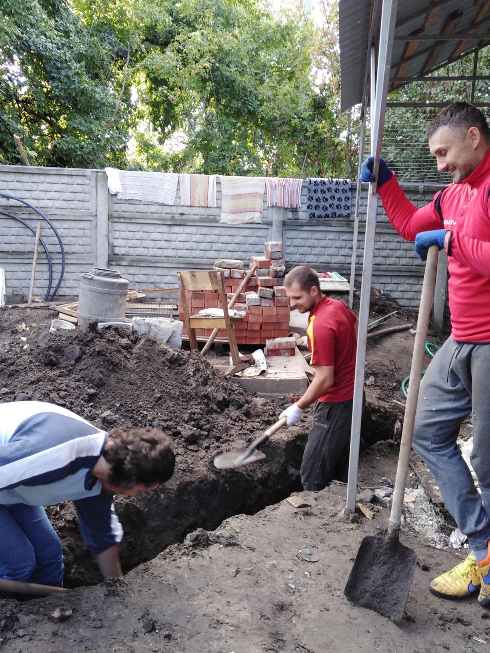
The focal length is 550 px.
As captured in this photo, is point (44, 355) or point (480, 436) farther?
point (44, 355)

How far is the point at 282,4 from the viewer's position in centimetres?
1826

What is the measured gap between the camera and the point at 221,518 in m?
4.08

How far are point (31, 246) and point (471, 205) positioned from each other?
8624 mm

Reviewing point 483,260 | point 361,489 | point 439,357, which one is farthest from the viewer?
point 361,489

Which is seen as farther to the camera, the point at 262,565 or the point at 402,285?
the point at 402,285

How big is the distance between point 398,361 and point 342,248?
2.86 m

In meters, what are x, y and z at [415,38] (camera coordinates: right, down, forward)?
(1.28, -2.16, 4.18)

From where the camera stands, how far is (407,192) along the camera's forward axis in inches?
372

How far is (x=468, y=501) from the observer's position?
8.13ft

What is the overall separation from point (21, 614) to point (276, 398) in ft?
12.7

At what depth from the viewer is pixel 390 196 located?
9.81 feet

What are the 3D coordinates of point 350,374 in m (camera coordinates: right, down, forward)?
(0.70, 0.32, 3.65)

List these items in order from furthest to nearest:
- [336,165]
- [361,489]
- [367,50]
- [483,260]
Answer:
[336,165] > [367,50] > [361,489] > [483,260]

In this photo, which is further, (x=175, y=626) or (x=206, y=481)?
(x=206, y=481)

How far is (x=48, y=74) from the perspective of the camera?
1351cm

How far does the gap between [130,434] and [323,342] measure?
4.69 ft

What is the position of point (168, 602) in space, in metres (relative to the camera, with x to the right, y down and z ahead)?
(-0.37, 1.33, 2.63)

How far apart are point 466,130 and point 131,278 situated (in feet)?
26.0

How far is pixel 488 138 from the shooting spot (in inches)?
93.5

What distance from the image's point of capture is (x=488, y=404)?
7.64 feet

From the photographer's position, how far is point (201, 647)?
2.33m

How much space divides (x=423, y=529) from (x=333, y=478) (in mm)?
1056
